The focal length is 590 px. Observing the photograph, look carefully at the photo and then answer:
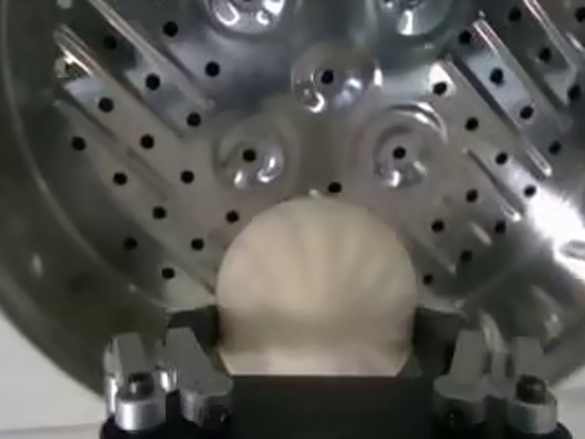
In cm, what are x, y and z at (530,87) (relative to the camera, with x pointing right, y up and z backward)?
(11.3, 6.3, -27.7)

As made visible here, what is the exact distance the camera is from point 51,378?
0.499 m

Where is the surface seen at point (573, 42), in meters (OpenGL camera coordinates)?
(0.131, 0.083, -0.270)

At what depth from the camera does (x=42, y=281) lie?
24.0 centimetres

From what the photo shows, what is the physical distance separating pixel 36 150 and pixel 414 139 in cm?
17.5

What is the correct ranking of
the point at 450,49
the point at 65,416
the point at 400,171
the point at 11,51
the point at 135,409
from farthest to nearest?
the point at 65,416, the point at 400,171, the point at 450,49, the point at 11,51, the point at 135,409

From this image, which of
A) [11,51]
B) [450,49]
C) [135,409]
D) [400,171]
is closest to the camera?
[135,409]

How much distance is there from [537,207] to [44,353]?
238mm

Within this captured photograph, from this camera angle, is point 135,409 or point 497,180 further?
point 497,180

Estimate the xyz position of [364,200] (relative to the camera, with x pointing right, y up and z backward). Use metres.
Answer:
(0.036, 0.010, -0.292)

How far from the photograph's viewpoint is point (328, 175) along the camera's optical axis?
0.285 metres

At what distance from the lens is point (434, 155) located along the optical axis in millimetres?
286

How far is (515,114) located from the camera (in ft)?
0.924

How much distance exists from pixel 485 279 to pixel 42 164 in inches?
8.90

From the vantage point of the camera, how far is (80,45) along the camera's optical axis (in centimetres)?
25.1

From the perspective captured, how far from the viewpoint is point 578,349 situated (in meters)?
0.253

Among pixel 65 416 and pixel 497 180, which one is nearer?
pixel 497 180

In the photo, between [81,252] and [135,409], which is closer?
[135,409]

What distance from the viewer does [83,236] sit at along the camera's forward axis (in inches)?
11.23

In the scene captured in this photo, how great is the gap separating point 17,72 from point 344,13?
0.471 ft

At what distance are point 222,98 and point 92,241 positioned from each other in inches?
3.78

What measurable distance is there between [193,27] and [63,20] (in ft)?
0.181

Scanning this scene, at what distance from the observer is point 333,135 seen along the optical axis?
276mm
